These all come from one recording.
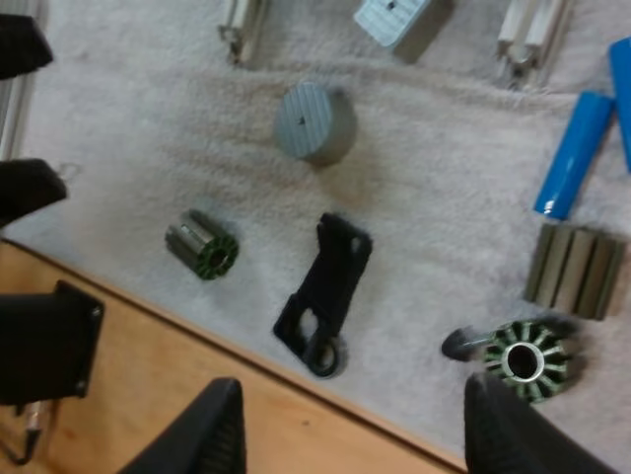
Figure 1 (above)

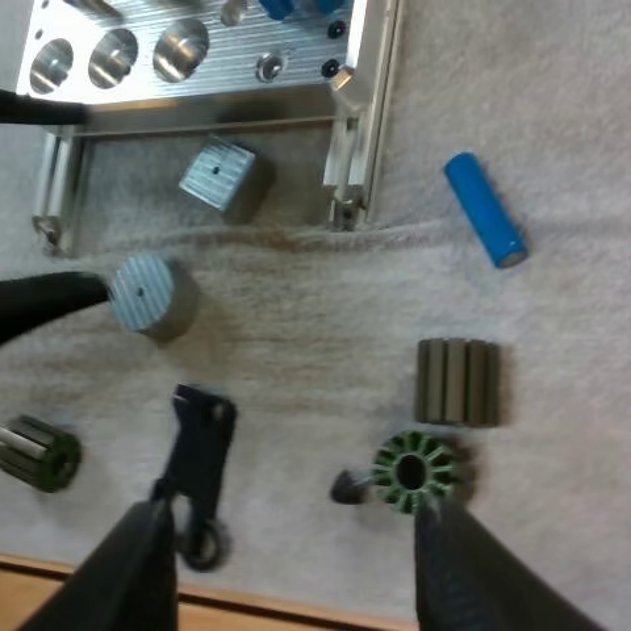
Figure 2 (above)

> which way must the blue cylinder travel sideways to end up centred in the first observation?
left
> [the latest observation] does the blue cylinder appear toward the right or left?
right
